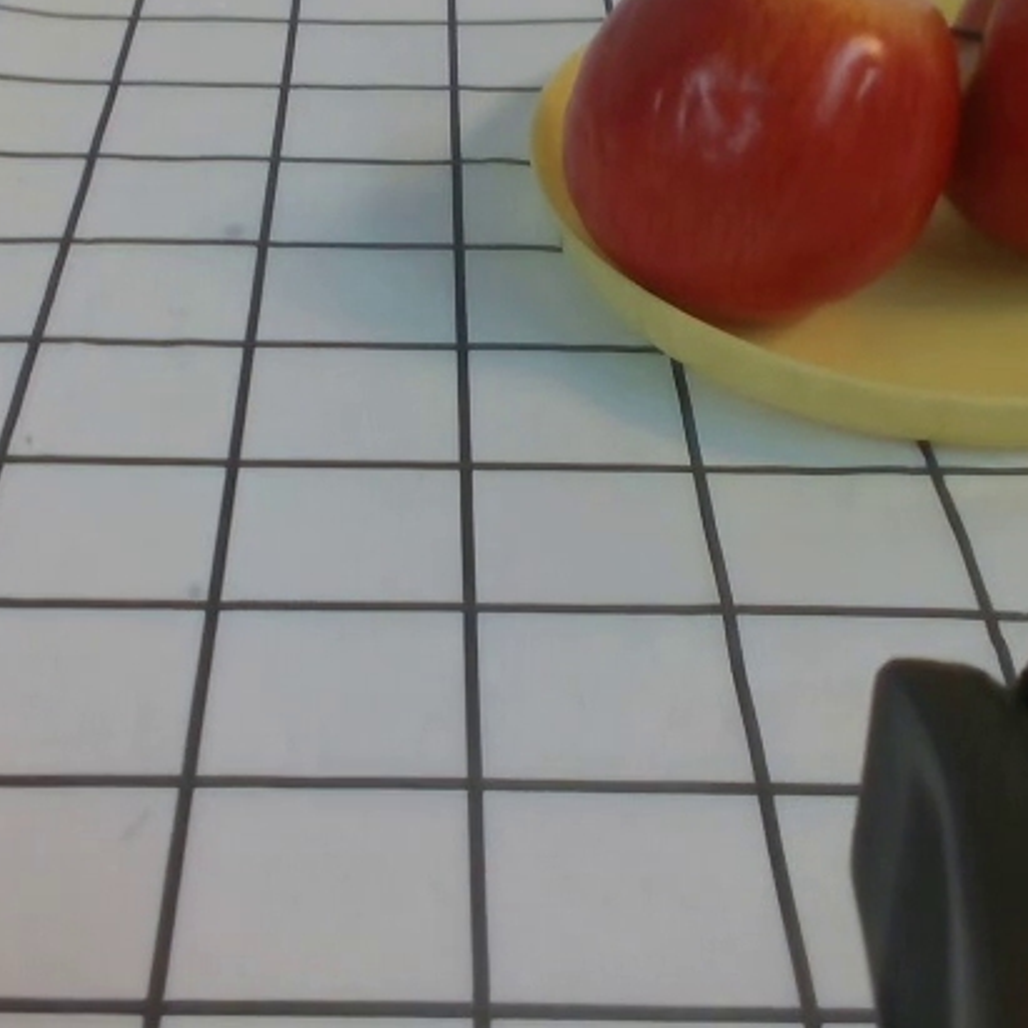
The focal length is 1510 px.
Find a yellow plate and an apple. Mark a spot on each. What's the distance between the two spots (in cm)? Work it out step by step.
Yellow plate: at (979, 346), depth ≈ 33.9 cm
Apple: at (761, 118), depth ≈ 29.4 cm
Offset in the image plane ≈ 7.2 cm
Depth offset = 33.9 - 29.4 = 4.5 cm
Total distance = √(offset in the image plane² + depth offset²) = √(7.2² + 4.5²) = 8.5 cm
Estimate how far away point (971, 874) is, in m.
0.082
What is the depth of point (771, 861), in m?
0.244
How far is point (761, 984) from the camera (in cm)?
22.9
